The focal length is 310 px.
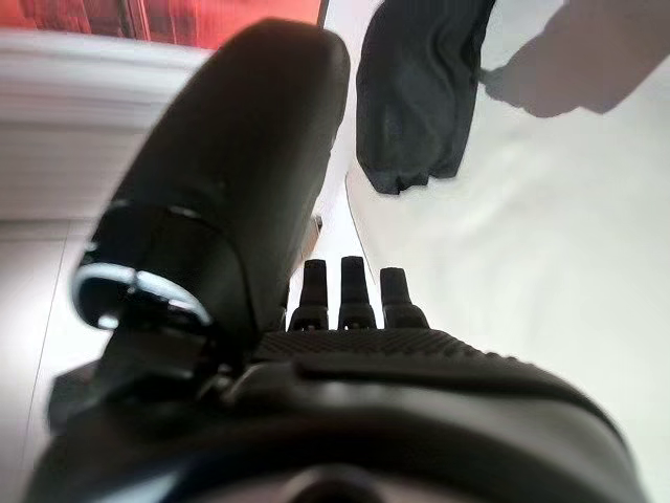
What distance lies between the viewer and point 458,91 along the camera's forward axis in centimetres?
36.5

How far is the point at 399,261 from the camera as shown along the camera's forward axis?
56.2cm

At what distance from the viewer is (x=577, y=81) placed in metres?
0.305

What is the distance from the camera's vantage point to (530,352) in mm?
346

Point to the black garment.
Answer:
[420,95]

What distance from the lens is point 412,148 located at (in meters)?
0.407
